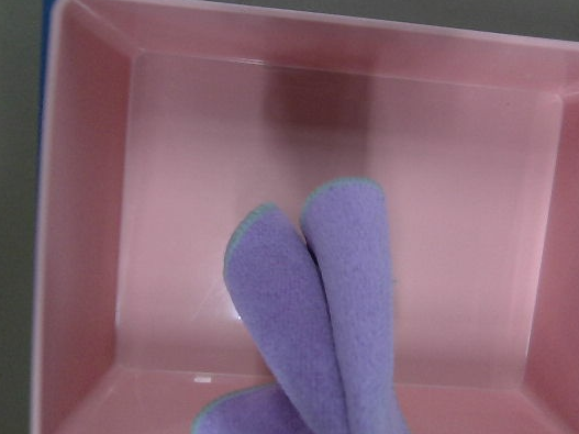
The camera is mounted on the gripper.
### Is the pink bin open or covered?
Open at the top

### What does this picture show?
It shows a bunched-up purple cloth with bluish-green edging over a pink plastic bin, seen from above.

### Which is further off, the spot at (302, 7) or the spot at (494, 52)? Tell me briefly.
The spot at (302, 7) is the more distant one.

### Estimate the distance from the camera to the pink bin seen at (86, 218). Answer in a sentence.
The camera is 298 mm from the pink bin seen at (86, 218).

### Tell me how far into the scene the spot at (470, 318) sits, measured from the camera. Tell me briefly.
The spot at (470, 318) sits about 371 mm away.

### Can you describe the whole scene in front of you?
I'm looking down into a pink rectangular bin with a smooth, slightly shiny floor. A soft purple cloth with pale bluish-green edging comes in from the bottom of the view, bunched into rounded folds. Dark grey surroundings show beyond the bin's rim, with a thin strip of blue along its left side.

